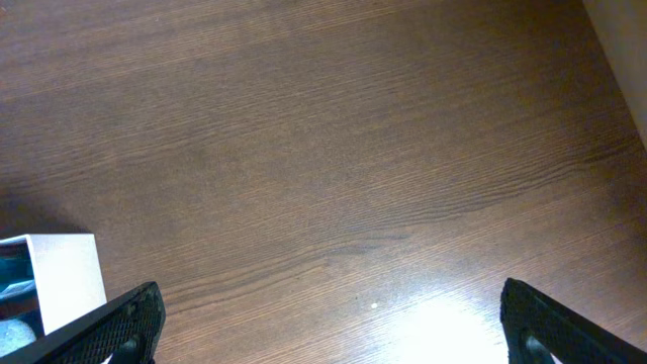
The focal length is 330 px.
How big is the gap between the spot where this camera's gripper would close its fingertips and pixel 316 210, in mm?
279

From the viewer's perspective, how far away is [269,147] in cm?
37.8

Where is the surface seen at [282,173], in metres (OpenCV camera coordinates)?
(-0.043, -0.008, 0.375)

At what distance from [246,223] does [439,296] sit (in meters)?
0.237

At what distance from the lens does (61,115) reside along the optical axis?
351mm

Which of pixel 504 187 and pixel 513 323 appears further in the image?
pixel 504 187

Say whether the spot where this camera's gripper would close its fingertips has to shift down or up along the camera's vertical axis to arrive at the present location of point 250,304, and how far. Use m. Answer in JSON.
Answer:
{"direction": "down", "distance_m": 0.097}

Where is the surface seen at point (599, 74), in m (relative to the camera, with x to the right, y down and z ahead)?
(0.396, -0.151, 0.460)

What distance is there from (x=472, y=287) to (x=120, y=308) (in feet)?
1.303

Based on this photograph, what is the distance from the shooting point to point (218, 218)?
1.174ft

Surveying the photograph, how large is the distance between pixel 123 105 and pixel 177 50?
8.8 centimetres

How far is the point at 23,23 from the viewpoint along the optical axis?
36.1 centimetres

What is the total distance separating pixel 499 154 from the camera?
41.7cm

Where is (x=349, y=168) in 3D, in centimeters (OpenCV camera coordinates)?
(3.4, -1.5, 38.7)

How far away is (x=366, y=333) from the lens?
0.361m

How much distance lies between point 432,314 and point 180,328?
275 mm

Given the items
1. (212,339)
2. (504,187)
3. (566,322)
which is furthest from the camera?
(504,187)

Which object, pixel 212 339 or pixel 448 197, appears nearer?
pixel 212 339

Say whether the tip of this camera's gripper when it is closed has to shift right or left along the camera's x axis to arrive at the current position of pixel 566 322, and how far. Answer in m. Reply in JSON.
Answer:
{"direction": "right", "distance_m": 0.051}

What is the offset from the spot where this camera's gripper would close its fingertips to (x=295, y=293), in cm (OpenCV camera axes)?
(-2.7, 8.8, 26.2)

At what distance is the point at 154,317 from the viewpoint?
0.085 m

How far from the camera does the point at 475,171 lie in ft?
1.342

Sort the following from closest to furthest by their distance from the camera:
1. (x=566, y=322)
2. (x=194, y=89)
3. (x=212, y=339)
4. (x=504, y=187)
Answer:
(x=566, y=322) → (x=212, y=339) → (x=194, y=89) → (x=504, y=187)

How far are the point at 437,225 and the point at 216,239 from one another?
0.834ft

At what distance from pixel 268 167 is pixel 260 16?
18.9 cm

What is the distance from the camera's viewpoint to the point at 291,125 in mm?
385
